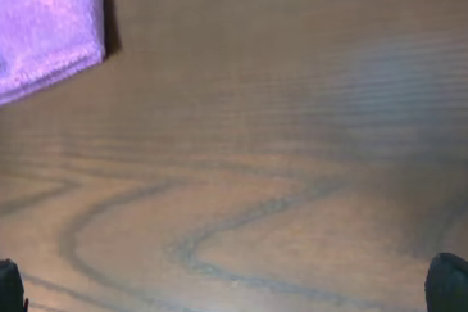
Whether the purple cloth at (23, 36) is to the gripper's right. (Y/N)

N

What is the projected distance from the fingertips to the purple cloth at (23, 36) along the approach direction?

Approximately 28 cm

